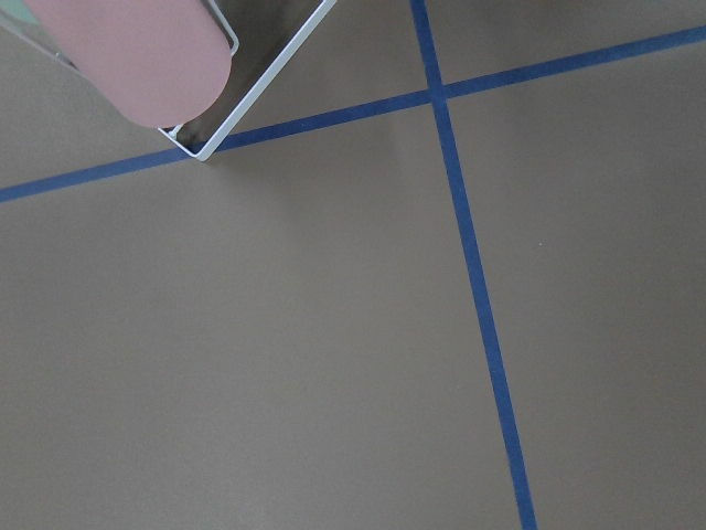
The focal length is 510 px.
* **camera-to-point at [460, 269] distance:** 14 in
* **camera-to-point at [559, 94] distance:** 14 in
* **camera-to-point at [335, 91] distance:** 14 in
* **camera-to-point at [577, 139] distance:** 14 in
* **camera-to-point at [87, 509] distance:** 15 in
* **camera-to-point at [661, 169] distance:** 13 in
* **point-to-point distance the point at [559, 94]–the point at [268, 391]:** 11 in
